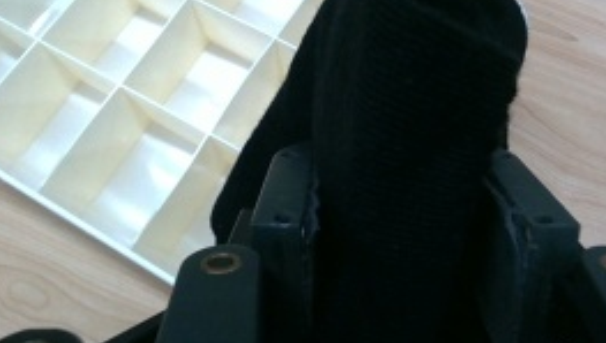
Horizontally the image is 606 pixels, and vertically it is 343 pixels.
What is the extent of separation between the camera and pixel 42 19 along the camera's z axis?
0.348 meters

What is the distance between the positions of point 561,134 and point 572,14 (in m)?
0.088

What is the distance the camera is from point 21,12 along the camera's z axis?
0.336 meters

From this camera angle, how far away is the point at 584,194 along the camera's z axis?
27.7cm

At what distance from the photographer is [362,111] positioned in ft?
0.238

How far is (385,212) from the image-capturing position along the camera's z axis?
0.076m

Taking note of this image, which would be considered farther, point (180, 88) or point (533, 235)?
point (180, 88)

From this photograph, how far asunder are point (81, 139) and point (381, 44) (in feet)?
0.766

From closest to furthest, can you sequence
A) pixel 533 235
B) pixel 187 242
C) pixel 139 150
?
1. pixel 533 235
2. pixel 187 242
3. pixel 139 150

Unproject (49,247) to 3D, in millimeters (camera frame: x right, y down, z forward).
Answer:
(-143, 43, 300)

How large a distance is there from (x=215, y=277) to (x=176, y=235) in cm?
22.2

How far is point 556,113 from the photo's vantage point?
0.963ft

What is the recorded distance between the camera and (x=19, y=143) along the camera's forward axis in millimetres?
312

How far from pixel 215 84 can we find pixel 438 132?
263 mm

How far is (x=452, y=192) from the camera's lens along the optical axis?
75 mm

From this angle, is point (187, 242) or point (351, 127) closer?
point (351, 127)

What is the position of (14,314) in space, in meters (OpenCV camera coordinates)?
(-0.156, 0.078, 0.291)

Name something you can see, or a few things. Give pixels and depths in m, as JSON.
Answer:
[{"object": "folded black cloth", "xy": [413, 139], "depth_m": 0.072}]
